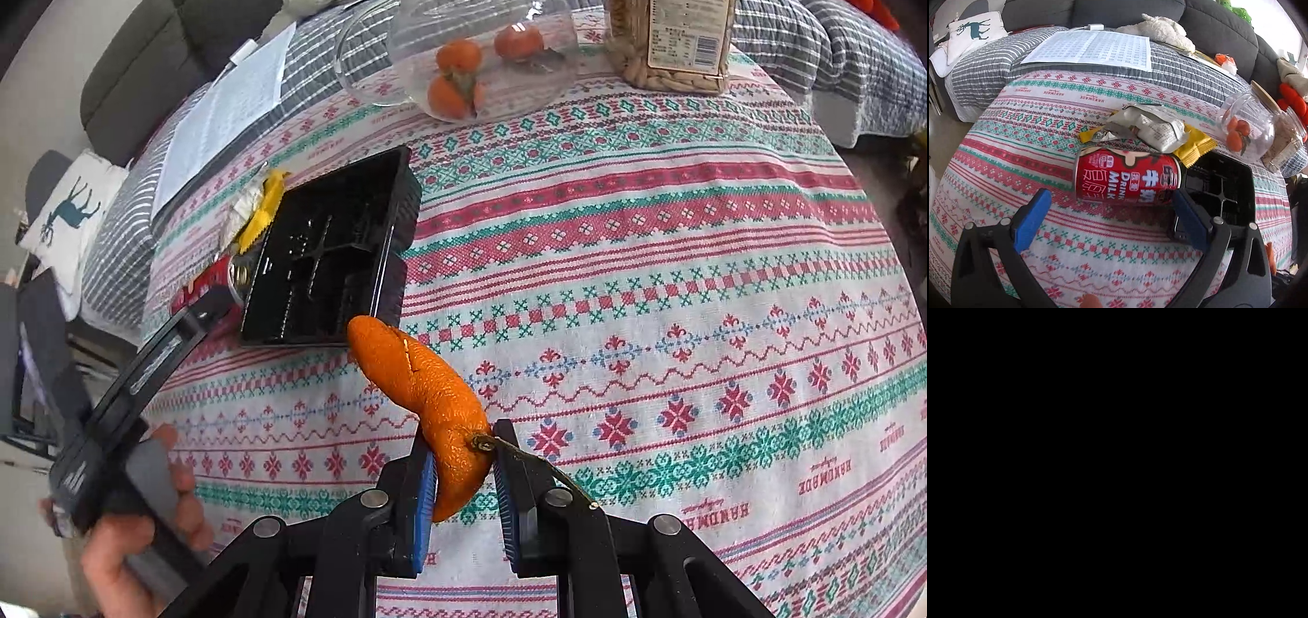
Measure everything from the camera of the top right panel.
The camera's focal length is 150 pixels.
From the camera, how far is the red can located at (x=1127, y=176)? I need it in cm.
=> about 10.6 centimetres
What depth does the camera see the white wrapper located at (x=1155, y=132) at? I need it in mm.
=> about 142 millimetres
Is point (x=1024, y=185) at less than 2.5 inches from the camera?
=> no
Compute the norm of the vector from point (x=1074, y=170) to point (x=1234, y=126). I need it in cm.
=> about 27.7 centimetres
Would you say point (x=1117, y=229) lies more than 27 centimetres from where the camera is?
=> no
